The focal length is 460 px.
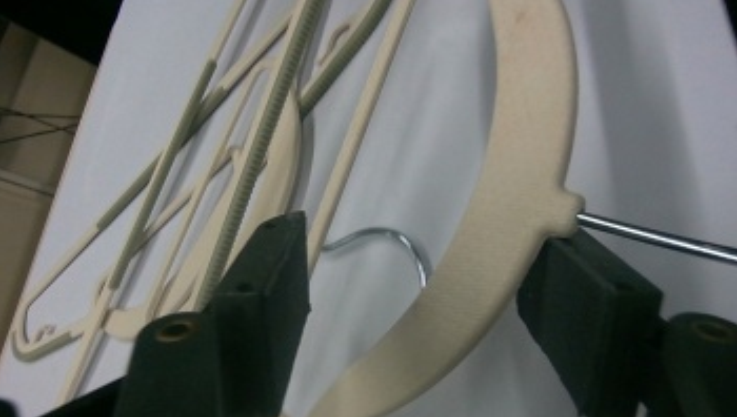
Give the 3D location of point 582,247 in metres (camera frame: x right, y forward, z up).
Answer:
(0.037, 0.079, -0.007)

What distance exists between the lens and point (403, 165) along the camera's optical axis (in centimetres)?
17.3

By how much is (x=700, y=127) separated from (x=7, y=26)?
6.105 feet

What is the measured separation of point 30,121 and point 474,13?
1.694 metres

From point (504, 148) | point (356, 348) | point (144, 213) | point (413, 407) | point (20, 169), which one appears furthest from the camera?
point (20, 169)

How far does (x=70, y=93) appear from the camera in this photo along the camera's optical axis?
1.547 m

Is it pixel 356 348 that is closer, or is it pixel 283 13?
pixel 356 348

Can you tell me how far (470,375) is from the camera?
5.09 inches

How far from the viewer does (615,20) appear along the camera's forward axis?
0.137m

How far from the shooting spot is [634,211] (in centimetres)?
11.6

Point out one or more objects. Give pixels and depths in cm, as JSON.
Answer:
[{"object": "metal hook", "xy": [685, 245], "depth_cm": 10.6}]

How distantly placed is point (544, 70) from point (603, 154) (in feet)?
0.180

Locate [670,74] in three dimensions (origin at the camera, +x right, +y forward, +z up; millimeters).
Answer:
(82, 121, 36)

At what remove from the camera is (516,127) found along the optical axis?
0.085 metres

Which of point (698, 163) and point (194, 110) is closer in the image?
point (698, 163)

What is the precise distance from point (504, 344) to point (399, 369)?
0.047 meters

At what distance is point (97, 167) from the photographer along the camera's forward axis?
1.301 ft

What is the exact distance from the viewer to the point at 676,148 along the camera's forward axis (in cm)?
11.4
